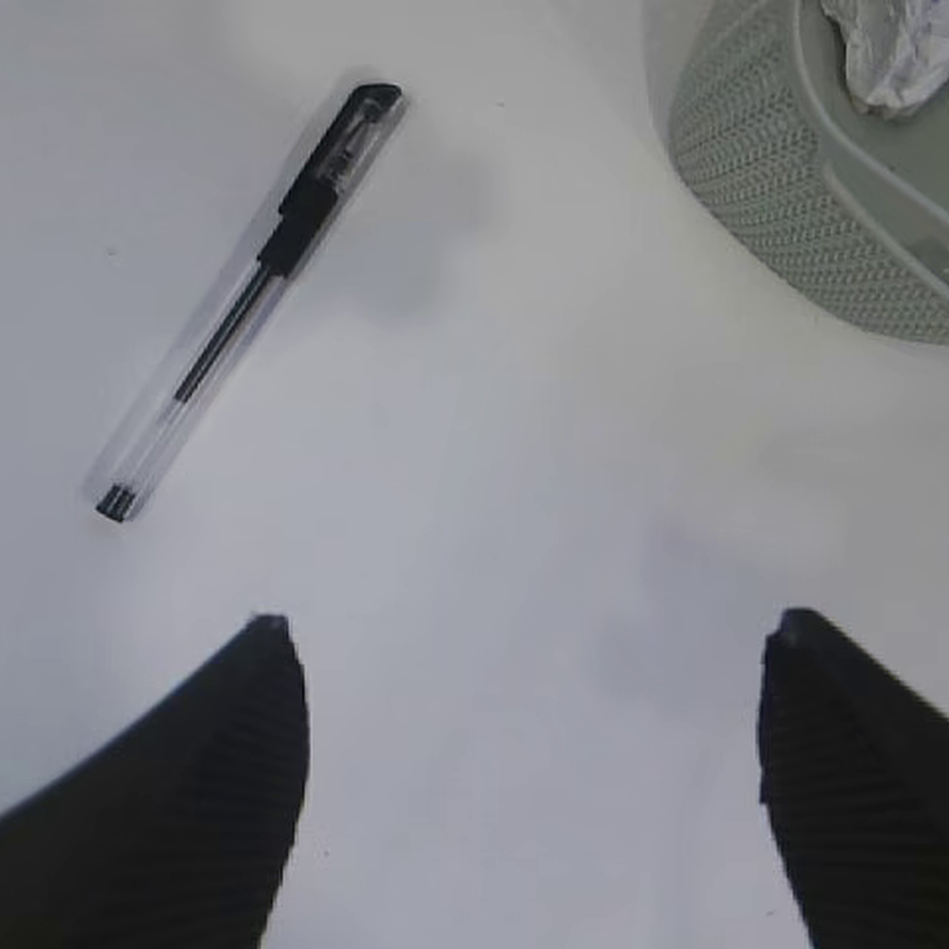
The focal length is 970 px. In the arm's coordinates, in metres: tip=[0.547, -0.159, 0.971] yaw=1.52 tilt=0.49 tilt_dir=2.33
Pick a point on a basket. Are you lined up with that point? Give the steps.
Basket: pixel (894, 218)
Spot straight below the gripper: (309, 475)
Error right in the image ≈ 0.145 m
Error up in the image ≈ 0.072 m
Image right, in the arm's axes = (cos(yaw), sin(yaw)) = (cos(1.52), sin(1.52)) = (0.051, 0.999)
Image up, in the arm's axes = (-sin(yaw), cos(yaw)) = (-0.999, 0.051)
Move = error right × image right + error up × image up = 0.145 × (0.051, 0.999) + 0.072 × (-0.999, 0.051) = (-0.065, 0.149) m
Target = tip + move = (0.547, -0.159) + (-0.065, 0.149) = (0.482, -0.010) m
Length of the move = √((-0.065)² + 0.149²) = 0.163 m
Lined up (within 0.02 m)? 0.163 ≥ 0.02, so no
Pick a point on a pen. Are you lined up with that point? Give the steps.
Pen: pixel (250, 299)
Spot straight below the gripper: (309, 475)
Error right in the image ≈ -0.016 m
Error up in the image ≈ 0.052 m
Image right, in the arm's axes = (cos(yaw), sin(yaw)) = (cos(1.52), sin(1.52)) = (0.051, 0.999)
Image up, in the arm's axes = (-sin(yaw), cos(yaw)) = (-0.999, 0.051)
Move = error right × image right + error up × image up = -0.016 × (0.051, 0.999) + 0.052 × (-0.999, 0.051) = (-0.053, -0.013) m
Target = tip + move = (0.547, -0.159) + (-0.053, -0.013) = (0.494, -0.172) m
Length of the move = √((-0.053)² + (-0.013)²) = 0.055 m
Lined up (within 0.02 m)? 0.055 ≥ 0.02, so no
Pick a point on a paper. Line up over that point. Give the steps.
Paper: pixel (914, 42)
Spot straight below the gripper: (309, 475)
Error right in the image ≈ 0.211 m
Error up in the image ≈ 0.145 m
Image right, in the arm's axes = (cos(yaw), sin(yaw)) = (cos(1.52), sin(1.52)) = (0.051, 0.999)
Image up, in the arm's axes = (-sin(yaw), cos(yaw)) = (-0.999, 0.051)
Move = error right × image right + error up × image up = 0.211 × (0.051, 0.999) + 0.145 × (-0.999, 0.051) = (-0.134, 0.218) m
Target = tip + move = (0.547, -0.159) + (-0.134, 0.218) = (0.413, 0.059) m
Length of the move = √((-0.134)² + 0.218²) = 0.256 m
Lined up before moving (within 0.02 m)? 0.256 ≥ 0.02, so no
